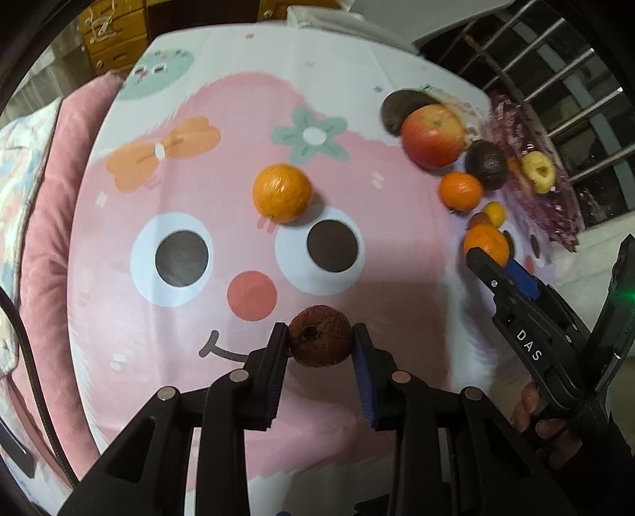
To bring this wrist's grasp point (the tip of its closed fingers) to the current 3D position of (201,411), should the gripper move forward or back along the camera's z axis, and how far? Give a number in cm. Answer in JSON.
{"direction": "back", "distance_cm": 7.0}

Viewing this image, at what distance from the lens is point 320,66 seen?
0.222 m

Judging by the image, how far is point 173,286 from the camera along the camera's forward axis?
14.8cm

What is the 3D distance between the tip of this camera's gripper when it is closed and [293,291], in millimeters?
45

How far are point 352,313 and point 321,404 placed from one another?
71 mm

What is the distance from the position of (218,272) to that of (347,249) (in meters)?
0.096

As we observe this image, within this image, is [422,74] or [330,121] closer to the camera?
[330,121]

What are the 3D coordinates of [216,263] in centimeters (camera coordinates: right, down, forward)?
(-6.8, -0.4, 15.8)

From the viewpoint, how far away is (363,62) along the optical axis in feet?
0.803

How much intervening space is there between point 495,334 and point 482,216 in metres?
0.130

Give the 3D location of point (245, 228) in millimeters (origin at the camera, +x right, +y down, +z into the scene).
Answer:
(-51, -29, 167)

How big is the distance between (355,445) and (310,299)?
0.126 metres

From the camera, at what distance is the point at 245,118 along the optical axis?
0.184m

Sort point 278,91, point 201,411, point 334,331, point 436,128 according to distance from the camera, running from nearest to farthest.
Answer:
point 201,411, point 334,331, point 436,128, point 278,91

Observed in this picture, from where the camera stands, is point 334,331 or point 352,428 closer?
point 334,331

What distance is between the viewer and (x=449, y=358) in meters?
0.190

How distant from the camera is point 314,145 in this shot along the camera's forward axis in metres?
0.194

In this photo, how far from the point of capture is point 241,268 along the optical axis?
162 millimetres

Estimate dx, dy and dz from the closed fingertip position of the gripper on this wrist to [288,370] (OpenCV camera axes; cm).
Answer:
(-1.9, 3.4, 2.7)

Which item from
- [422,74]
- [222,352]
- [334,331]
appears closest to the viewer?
[334,331]

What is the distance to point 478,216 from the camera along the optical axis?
0.208 meters

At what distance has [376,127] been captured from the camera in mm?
218

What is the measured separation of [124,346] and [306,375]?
0.448 feet

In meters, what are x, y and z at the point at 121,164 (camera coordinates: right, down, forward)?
(-0.171, -0.092, 0.148)

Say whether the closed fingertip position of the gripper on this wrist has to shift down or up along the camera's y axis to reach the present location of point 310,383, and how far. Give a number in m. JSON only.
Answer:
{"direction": "down", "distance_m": 0.046}

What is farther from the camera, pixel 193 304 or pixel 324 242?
pixel 324 242

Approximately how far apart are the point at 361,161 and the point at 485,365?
246 millimetres
